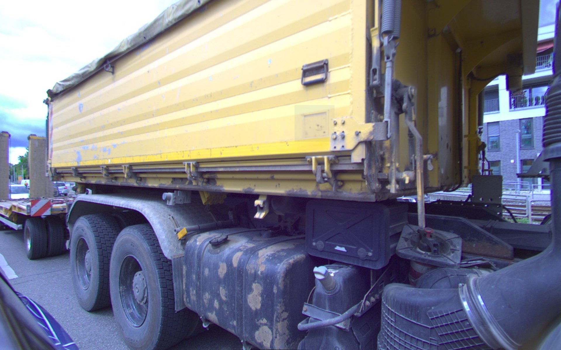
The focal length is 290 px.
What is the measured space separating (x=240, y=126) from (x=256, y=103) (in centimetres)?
18

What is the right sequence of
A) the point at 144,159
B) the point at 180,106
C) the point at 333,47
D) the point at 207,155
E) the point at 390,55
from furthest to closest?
the point at 144,159 → the point at 207,155 → the point at 180,106 → the point at 333,47 → the point at 390,55

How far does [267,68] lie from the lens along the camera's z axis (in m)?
1.44

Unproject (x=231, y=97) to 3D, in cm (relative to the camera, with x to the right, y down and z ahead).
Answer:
(-28, -47, 185)

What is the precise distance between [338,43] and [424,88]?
412 millimetres

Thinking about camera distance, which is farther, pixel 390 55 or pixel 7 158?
pixel 7 158

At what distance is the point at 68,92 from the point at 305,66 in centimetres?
340

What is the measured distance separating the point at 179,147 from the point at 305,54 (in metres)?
1.15

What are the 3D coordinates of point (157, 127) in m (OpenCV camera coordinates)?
(-0.72, -0.27, 1.76)

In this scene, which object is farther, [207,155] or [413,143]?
[207,155]

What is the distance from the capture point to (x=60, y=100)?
145 inches

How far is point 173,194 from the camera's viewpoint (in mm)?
2869

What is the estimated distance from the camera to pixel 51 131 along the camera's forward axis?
4062 millimetres

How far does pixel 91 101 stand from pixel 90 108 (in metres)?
0.08

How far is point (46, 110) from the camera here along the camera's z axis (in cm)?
417

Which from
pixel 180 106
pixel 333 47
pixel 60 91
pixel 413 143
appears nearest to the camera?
pixel 413 143

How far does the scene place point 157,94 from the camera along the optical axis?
1.92 metres

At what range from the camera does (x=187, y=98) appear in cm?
161

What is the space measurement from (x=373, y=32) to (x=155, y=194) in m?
2.54

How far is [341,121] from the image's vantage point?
1169 mm

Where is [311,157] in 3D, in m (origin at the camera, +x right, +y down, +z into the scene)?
(0.17, -0.08, 1.39)

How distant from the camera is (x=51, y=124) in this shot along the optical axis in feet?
13.1

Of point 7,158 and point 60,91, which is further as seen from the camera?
point 7,158
